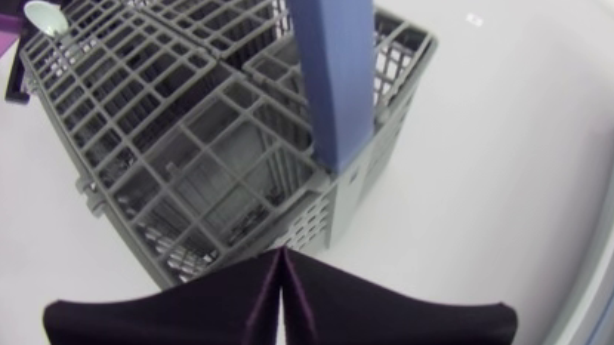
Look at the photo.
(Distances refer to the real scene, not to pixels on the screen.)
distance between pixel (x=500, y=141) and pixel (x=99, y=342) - 283 millimetres
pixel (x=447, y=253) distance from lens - 210 millimetres
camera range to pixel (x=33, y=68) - 140 millimetres
